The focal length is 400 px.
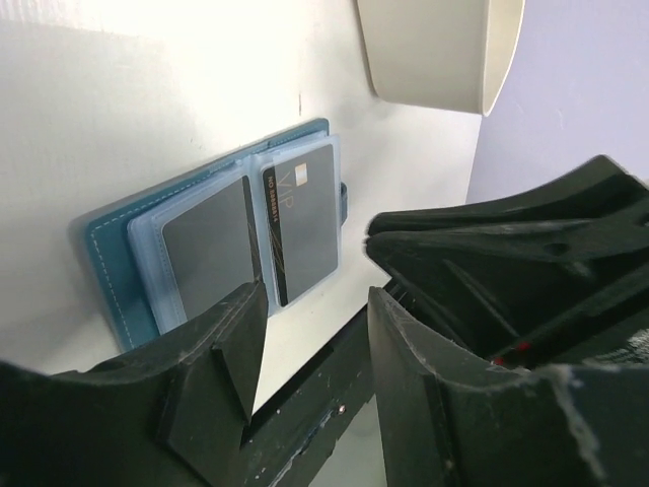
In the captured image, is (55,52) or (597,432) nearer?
(597,432)

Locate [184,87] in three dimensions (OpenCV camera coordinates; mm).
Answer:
(-56, -62, 153)

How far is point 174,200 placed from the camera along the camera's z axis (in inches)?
5.99

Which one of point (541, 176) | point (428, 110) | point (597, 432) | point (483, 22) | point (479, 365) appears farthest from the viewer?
point (541, 176)

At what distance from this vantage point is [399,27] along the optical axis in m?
0.236

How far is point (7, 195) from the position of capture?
0.112 m

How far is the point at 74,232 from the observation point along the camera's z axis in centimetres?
13.1

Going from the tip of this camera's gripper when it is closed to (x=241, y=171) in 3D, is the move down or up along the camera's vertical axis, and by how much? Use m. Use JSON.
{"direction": "up", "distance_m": 0.050}

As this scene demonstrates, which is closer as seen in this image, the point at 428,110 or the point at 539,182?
the point at 428,110

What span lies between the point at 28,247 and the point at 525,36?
70.8 centimetres

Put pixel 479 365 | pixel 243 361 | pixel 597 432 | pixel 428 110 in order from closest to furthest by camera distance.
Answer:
pixel 597 432 → pixel 479 365 → pixel 243 361 → pixel 428 110

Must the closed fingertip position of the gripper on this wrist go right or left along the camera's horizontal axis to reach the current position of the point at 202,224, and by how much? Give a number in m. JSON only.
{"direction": "left", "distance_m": 0.048}

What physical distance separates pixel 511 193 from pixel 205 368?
71.7 cm

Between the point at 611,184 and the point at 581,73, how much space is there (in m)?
0.527

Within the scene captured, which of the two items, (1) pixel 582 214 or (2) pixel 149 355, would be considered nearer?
(2) pixel 149 355

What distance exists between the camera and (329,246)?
10.28 inches

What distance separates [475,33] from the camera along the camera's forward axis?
0.706 feet

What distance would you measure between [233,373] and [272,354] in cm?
16.9

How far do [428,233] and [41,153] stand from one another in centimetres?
15.1

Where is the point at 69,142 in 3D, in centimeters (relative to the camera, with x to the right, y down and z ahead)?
(-8.1, -3.3, 12.2)

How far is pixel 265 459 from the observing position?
291mm

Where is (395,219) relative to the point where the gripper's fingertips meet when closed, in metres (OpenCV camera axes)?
(0.039, -0.030, 0.052)

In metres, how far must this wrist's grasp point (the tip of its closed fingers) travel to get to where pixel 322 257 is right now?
0.110

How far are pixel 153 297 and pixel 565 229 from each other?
174 millimetres

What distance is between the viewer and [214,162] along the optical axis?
175mm

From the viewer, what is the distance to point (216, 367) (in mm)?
85

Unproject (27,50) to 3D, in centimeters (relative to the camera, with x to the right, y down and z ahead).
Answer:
(-8.3, -5.4, 10.8)
